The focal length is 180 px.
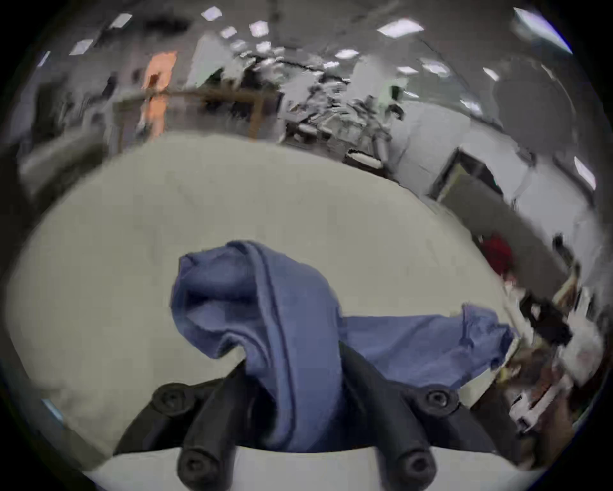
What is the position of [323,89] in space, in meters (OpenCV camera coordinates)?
(0.312, -2.947, 2.584)

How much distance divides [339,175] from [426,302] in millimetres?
628

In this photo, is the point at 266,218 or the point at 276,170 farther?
the point at 276,170

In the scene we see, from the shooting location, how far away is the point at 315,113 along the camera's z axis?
308.5 centimetres

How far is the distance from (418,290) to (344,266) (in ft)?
0.577

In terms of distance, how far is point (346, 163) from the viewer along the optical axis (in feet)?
8.019

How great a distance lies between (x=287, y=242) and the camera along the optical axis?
334 mm

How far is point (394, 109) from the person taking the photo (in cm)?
172.9

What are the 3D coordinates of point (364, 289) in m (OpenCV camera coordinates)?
(0.099, 0.074, 0.296)

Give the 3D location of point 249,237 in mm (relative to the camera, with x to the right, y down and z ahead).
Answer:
(-103, -15, 317)

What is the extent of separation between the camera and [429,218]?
722 mm

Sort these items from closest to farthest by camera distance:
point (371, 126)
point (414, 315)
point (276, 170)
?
point (414, 315), point (276, 170), point (371, 126)

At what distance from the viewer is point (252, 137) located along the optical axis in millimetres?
1433

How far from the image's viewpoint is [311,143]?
3.292 meters

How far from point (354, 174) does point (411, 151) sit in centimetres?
276.7

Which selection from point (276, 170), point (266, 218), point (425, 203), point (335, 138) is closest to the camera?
point (266, 218)

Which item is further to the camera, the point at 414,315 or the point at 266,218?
the point at 266,218

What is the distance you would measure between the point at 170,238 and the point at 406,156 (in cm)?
367.0

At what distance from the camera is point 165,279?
208mm

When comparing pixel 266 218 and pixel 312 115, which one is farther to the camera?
pixel 312 115

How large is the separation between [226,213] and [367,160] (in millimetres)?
2426

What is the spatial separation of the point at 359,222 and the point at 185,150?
76.2 cm

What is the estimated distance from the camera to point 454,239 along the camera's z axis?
0.651 m
